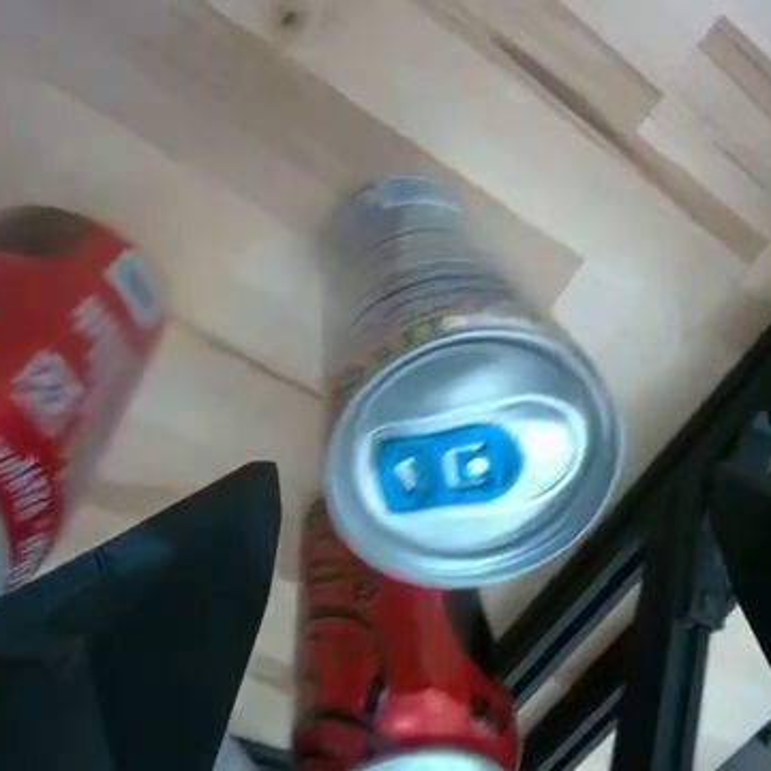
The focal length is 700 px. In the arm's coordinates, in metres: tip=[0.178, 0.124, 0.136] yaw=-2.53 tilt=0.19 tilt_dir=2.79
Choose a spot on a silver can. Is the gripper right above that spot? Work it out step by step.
Silver can: at (478, 429)
Spot straight below the gripper: (498, 444)
Offset right in the image ≈ -0.004 m
Offset up in the image ≈ 0.004 m
Image right, in the arm's axes = (cos(yaw), sin(yaw)) = (cos(-2.53), sin(-2.53)) = (-0.819, -0.574)
Image up, in the arm's axes = (-sin(yaw), cos(yaw)) = (0.574, -0.819)
Move = offset right · image right + offset up · image up = -0.004 · (-0.819, -0.574) + 0.004 · (0.574, -0.819) = (0.006, -0.001) m
New position = tip + move = (0.178, 0.124) + (0.006, -0.001) = (0.184, 0.123) m
Length of the move = √(0.006² + (-0.001)²) = 0.006 m
Lined up (within 0.02 m)? 0.006 < 0.02, so yes
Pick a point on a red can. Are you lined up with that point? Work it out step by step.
Red can: at (405, 707)
Spot straight below the gripper: (498, 444)
Offset right in the image ≈ -0.018 m
Offset up in the image ≈ -0.095 m
Image right, in the arm's axes = (cos(yaw), sin(yaw)) = (cos(-2.53), sin(-2.53)) = (-0.819, -0.574)
Image up, in the arm's axes = (-sin(yaw), cos(yaw)) = (0.574, -0.819)
Move = offset right · image right + offset up · image up = -0.018 · (-0.819, -0.574) + (-0.095) · (0.574, -0.819) = (-0.040, 0.088) m
New position = tip + move = (0.178, 0.124) + (-0.040, 0.088) = (0.138, 0.212) m
Length of the move = √((-0.040)² + 0.088²) = 0.097 m
Lined up (within 0.02 m)? 0.097 ≥ 0.02, so no
